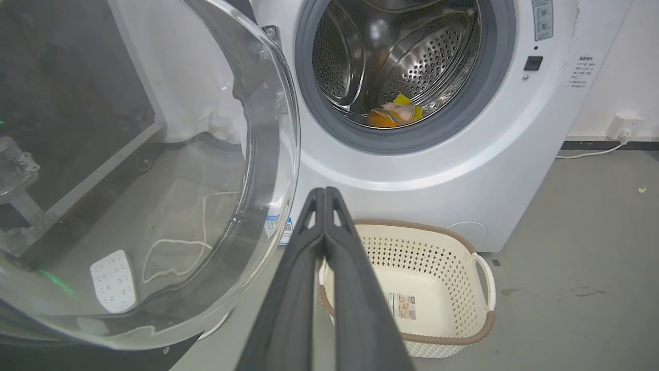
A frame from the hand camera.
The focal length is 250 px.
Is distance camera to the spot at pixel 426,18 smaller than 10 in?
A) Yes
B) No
B)
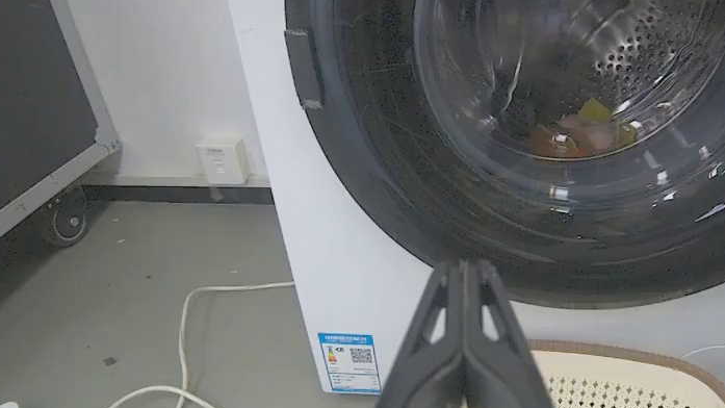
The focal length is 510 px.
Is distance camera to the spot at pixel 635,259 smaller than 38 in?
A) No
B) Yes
B)
